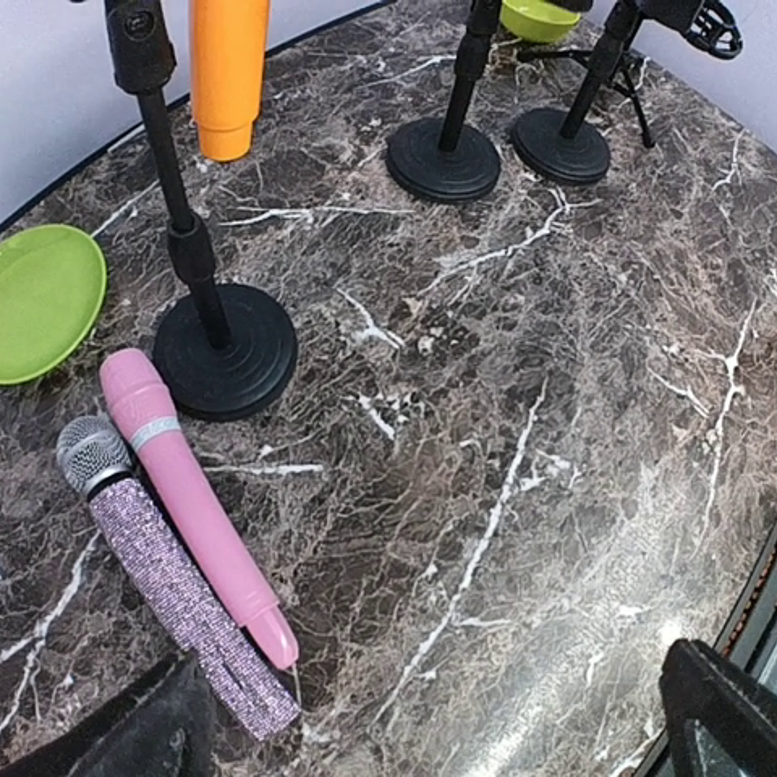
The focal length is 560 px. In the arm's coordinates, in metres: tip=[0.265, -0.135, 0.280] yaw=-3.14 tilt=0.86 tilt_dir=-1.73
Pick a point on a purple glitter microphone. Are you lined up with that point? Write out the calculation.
Purple glitter microphone: at (93, 457)
Going straight down, the gripper lands at: (364, 643)
Error right in the picture ≈ -0.179 m
Error up in the picture ≈ 0.101 m
Picture right, in the arm's axes = (cos(yaw), sin(yaw)) = (cos(-3.14), sin(-3.14)) = (-1.000, -0.002)
Picture up, in the arm's axes = (-sin(yaw), cos(yaw)) = (0.002, -1.000)
Move = error right × picture right + error up × picture up = -0.179 × (-1.000, -0.002) + 0.101 × (0.002, -1.000) = (0.179, -0.101) m
Goal = tip + move = (0.265, -0.135) + (0.179, -0.101) = (0.444, -0.236) m
Length of the move = √(0.179² + (-0.101)²) = 0.206 m
Lined up (within 0.02 m)? 0.206 ≥ 0.02, so no
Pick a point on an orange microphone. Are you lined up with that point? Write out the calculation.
Orange microphone: at (230, 28)
Going straight down, the gripper lands at: (364, 643)
Error right in the picture ≈ -0.074 m
Error up in the picture ≈ 0.205 m
Picture right, in the arm's axes = (cos(yaw), sin(yaw)) = (cos(-3.14), sin(-3.14)) = (-1.000, -0.002)
Picture up, in the arm's axes = (-sin(yaw), cos(yaw)) = (0.002, -1.000)
Move = error right × picture right + error up × picture up = -0.074 × (-1.000, -0.002) + 0.205 × (0.002, -1.000) = (0.074, -0.205) m
Goal = tip + move = (0.265, -0.135) + (0.074, -0.205) = (0.339, -0.340) m
Length of the move = √(0.074² + (-0.205)²) = 0.218 m
Lined up (within 0.02 m)? 0.218 ≥ 0.02, so no
